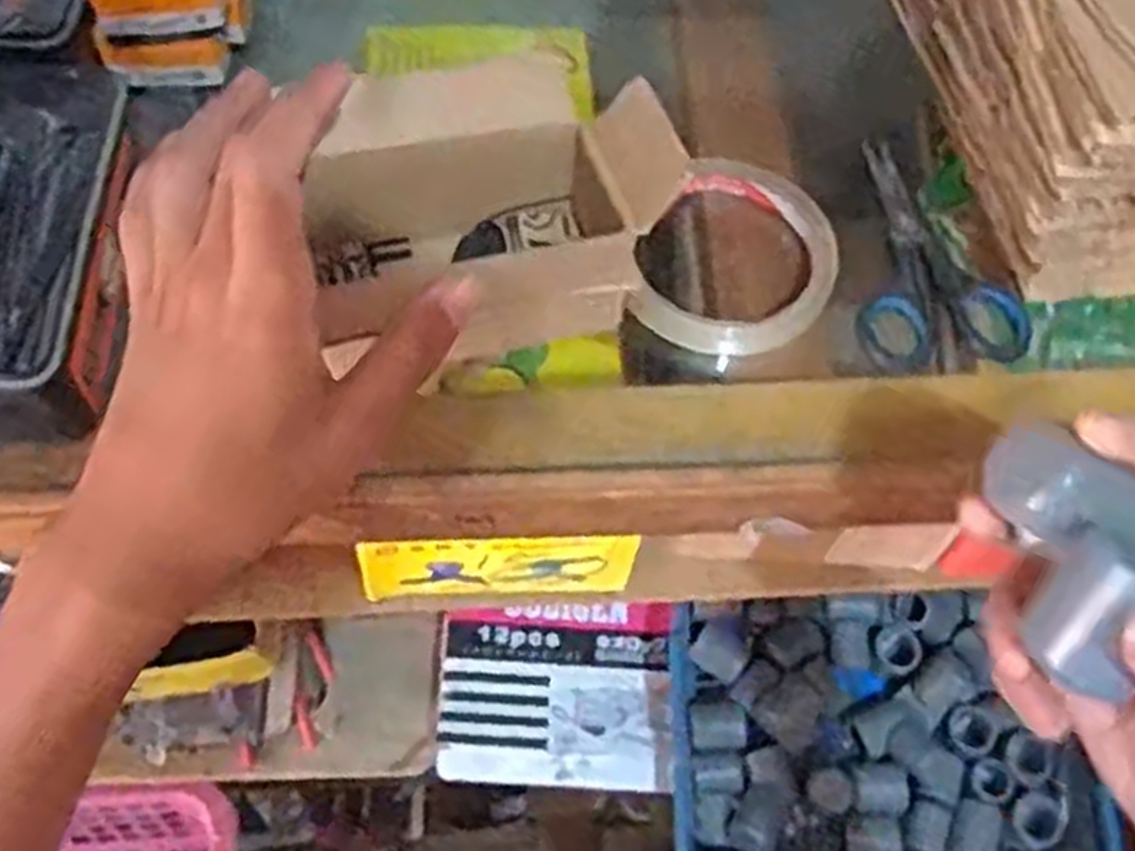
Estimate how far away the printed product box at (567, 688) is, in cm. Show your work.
Opposite edges: (435, 698), (669, 698)
Real size ~ 17.3 cm
Size in pixels = 669 - 435 = 234 px
Focal length ~ 1120 px
Distance = focal length * real size / size in pixels = 1120 * 17.3 / 234 = 82.8 cm
